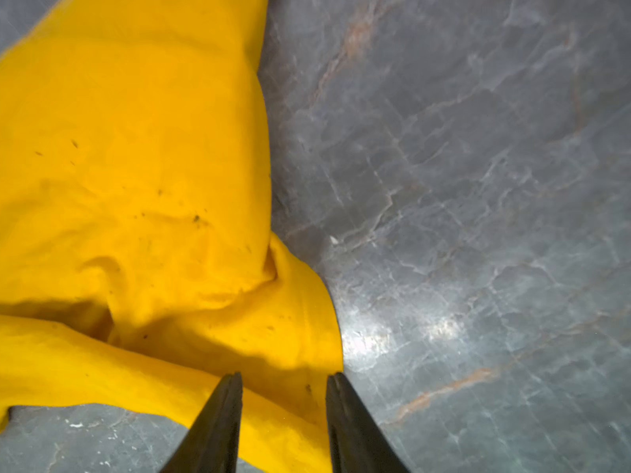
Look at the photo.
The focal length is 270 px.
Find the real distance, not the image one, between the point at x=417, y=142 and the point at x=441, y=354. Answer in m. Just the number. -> 0.102
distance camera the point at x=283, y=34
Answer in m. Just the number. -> 0.134
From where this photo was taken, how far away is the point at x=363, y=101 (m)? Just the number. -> 0.134
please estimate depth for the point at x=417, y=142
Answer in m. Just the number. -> 0.134
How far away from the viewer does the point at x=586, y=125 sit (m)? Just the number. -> 0.126
